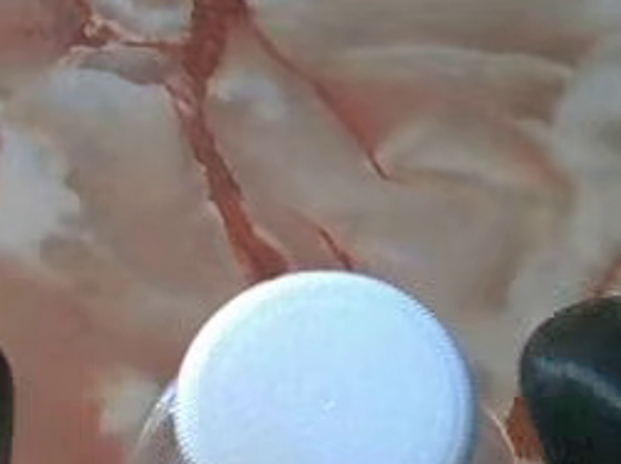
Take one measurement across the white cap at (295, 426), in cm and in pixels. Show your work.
True size ≈ 2.5 cm
Edges: (175, 426), (475, 426)
Size in pixels = 475 − 175 = 300 px
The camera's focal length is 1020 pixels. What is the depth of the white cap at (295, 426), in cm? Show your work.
Distance = focal length × true size / size in pixels = 1020 × 2.5 / 300 = 8.5 cm
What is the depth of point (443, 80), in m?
0.276
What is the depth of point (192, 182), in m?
0.264
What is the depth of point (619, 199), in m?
0.254
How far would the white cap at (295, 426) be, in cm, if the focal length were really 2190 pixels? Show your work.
Distance = focal length × true size / size in pixels = 2190 × 2.5 / 300 = 18.2 cm
